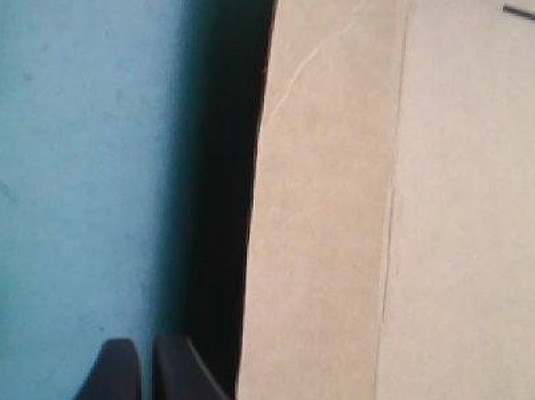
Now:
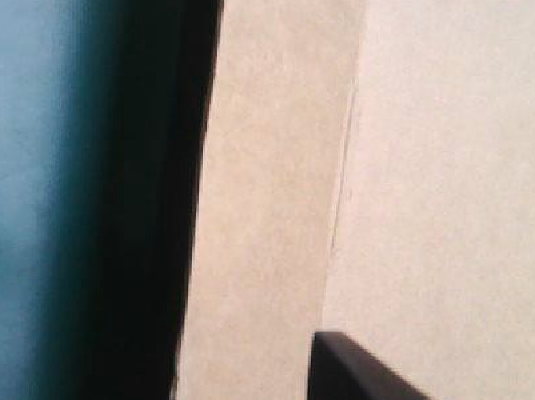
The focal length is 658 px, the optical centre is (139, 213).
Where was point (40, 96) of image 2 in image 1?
[142, 210]
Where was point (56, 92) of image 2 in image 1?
[153, 206]
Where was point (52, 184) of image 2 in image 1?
[152, 269]
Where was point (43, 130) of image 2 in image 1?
[145, 232]
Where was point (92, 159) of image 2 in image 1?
[180, 250]
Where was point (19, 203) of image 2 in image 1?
[129, 283]
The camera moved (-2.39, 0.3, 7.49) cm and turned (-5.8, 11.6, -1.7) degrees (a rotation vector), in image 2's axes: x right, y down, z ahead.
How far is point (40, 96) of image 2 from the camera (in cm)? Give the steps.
In image 1: (142, 210)
Lens distortion: small
Corrected for the turn = (142, 210) rotated by (5.8, -11.6, 1.7) degrees = (8, 140)
Disparity in y = 140 - 96 = 44 px
Pixels from centre = 140 - 213 = -73 px
Depth = (focal length * move down - pixels from centre * move ahead) / disparity = (658 * 0.3 - (-73) * 7.49) / 44 = (197.4 - (-546.77)) / 44 = 744.17 / 44 = 16.9 cm
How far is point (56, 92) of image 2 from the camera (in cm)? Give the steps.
In image 1: (153, 206)
Lens distortion: small
Corrected for the turn = (153, 206) rotated by (5.8, -11.6, 1.7) degrees = (19, 137)
Disparity in y = 137 - 92 = 45 px
Pixels from centre = 137 - 213 = -76 px
Depth = (focal length * move down - pixels from centre * move ahead) / disparity = (658 * 0.3 - (-76) * 7.49) / 45 = (197.4 - (-569.24)) / 45 = 766.64 / 45 = 17.0 cm
